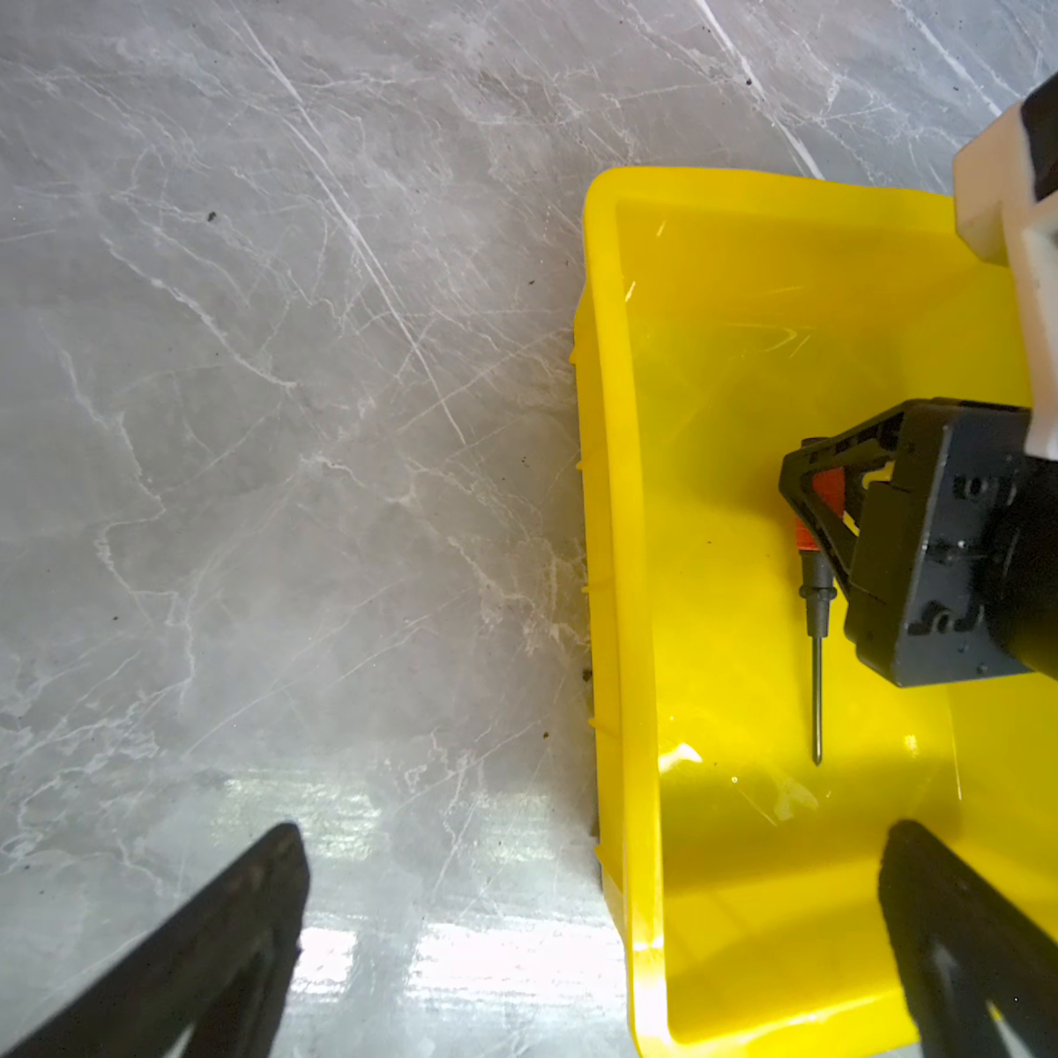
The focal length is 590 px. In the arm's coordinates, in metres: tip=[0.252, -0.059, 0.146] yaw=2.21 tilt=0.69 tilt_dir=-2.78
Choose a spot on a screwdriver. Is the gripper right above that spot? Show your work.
Screwdriver: at (816, 600)
Spot straight below the gripper: (520, 738)
Offset right in the image ~ 0.120 m
Offset up in the image ~ 0.049 m
Image right, in the arm's axes = (cos(yaw), sin(yaw)) = (cos(2.21), sin(2.21)) = (-0.597, 0.803)
Image up, in the arm's axes = (-sin(yaw), cos(yaw)) = (-0.803, -0.597)
Move = offset right * image right + offset up * image up = 0.120 * (-0.597, 0.803) + 0.049 * (-0.803, -0.597) = (-0.111, 0.067) m
New position = tip + move = (0.252, -0.059) + (-0.111, 0.067) = (0.141, 0.008) m
Distance to move = sqrt((-0.111)**2 + 0.067**2) = 0.130 m
Lined up (within 0.02 m)? 0.130 >= 0.02, so no
